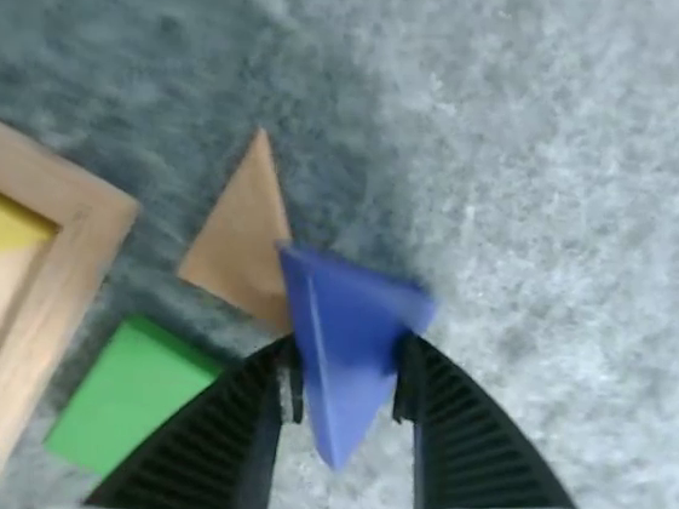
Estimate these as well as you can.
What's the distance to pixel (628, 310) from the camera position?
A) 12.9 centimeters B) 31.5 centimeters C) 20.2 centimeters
A)
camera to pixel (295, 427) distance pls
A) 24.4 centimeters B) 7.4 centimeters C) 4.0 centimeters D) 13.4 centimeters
D)
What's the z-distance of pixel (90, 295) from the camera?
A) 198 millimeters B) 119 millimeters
B)
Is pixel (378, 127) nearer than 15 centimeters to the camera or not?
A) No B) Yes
B)
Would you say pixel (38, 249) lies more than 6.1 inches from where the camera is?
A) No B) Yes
A)
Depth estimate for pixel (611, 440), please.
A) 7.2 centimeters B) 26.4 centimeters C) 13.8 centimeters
C)
